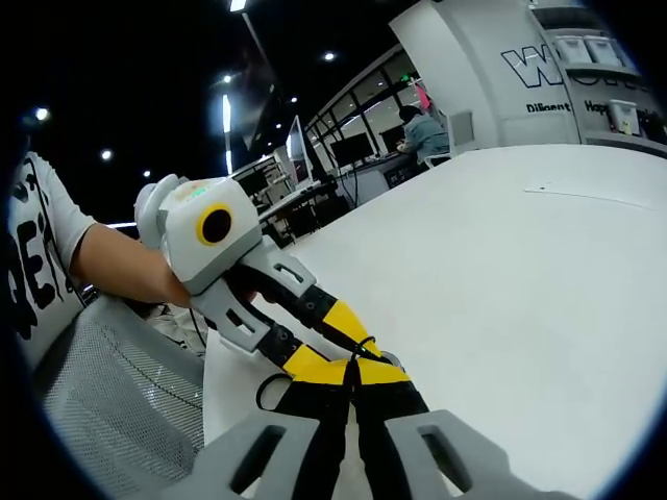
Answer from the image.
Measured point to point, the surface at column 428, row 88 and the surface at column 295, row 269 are 2616 mm apart.
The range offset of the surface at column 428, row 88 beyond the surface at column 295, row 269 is 1593 mm.
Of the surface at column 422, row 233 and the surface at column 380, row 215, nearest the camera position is the surface at column 422, row 233.
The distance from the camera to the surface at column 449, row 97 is 1650 mm.
